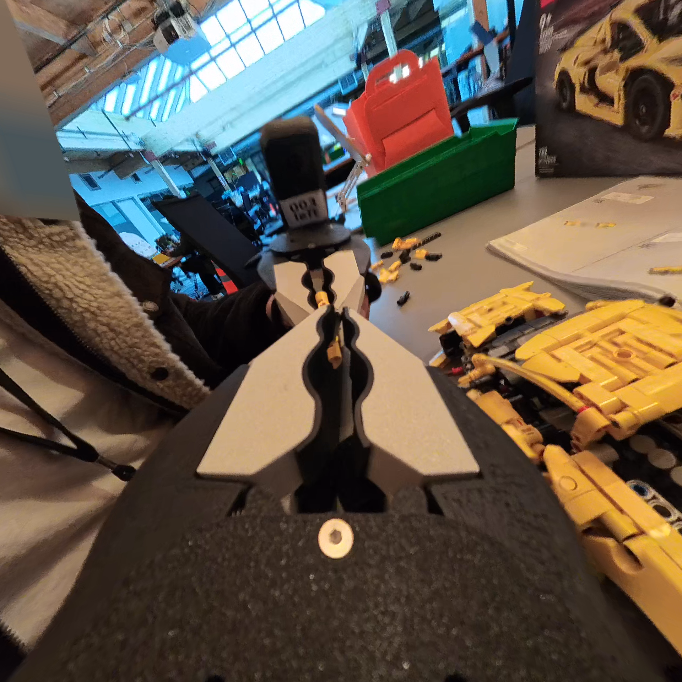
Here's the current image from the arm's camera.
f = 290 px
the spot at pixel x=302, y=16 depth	4840 mm
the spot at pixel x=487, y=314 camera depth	236 mm
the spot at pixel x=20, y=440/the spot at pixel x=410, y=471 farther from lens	the spot at pixel x=20, y=440
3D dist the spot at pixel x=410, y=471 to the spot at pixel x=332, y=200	1533 mm
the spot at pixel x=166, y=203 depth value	1066 mm
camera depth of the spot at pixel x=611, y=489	112 mm
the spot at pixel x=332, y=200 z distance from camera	1415 mm
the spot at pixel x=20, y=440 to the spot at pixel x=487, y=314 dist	357 mm
